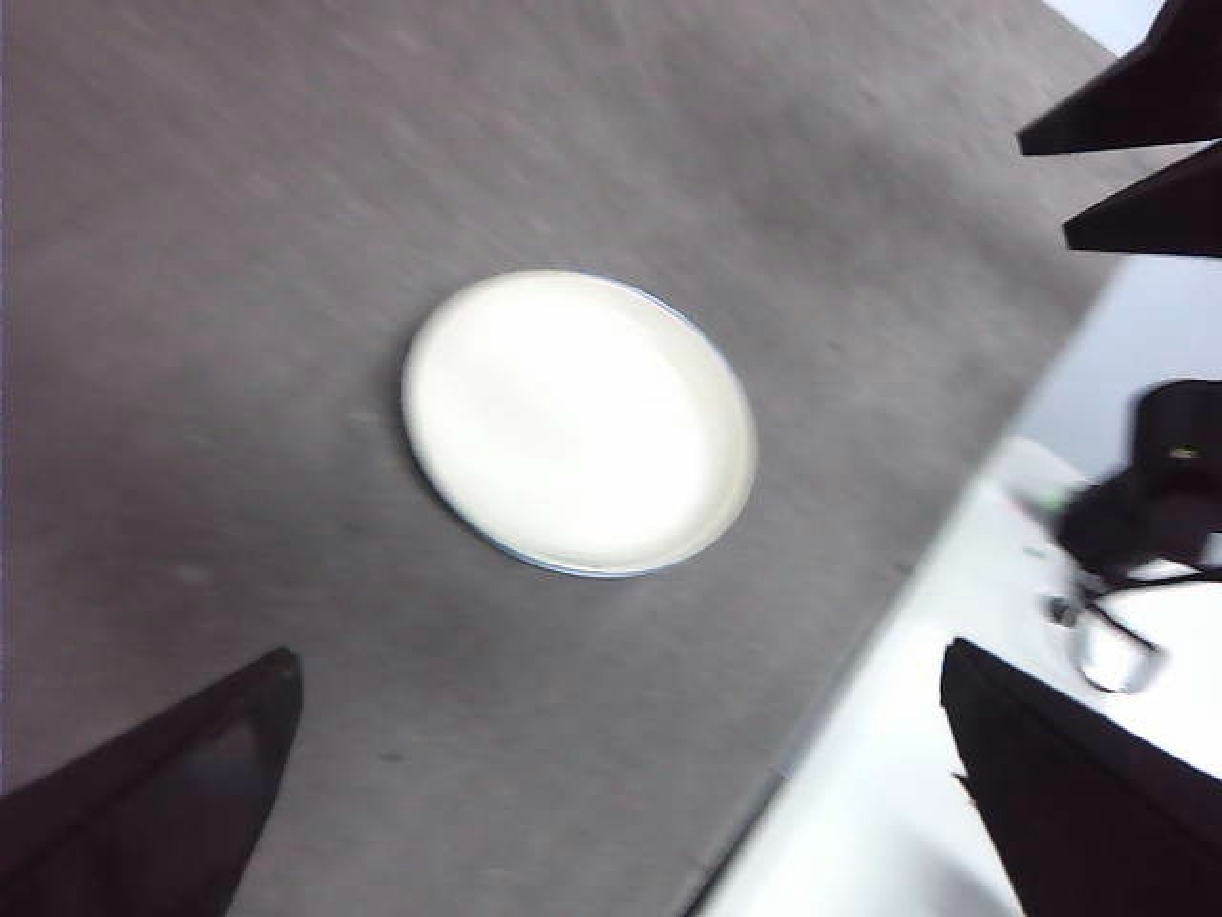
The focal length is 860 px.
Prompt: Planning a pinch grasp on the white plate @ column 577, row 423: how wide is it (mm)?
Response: 208mm

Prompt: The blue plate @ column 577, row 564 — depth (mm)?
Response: 480mm

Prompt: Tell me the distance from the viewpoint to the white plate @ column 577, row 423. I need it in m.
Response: 0.523m

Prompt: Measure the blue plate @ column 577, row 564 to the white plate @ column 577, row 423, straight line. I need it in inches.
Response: 3.6in

